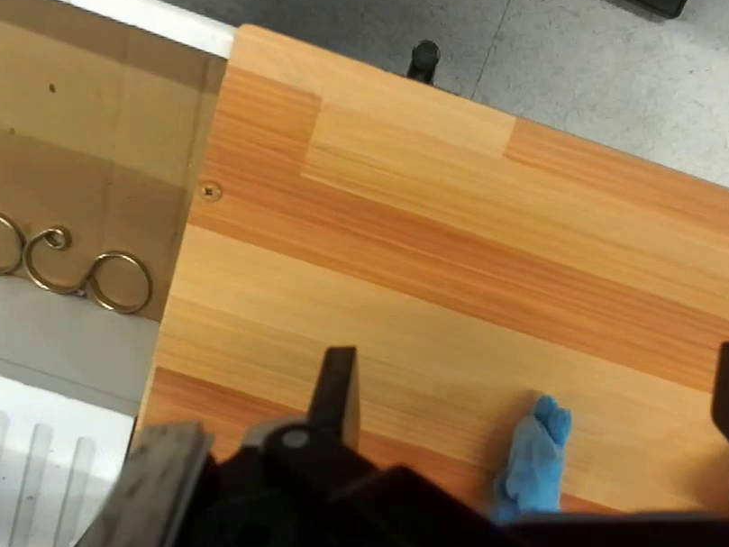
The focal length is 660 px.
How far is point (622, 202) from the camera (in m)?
0.253
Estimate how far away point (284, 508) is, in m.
0.112
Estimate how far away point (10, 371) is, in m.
0.282
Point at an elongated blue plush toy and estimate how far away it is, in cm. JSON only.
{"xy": [526, 484], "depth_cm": 27.2}
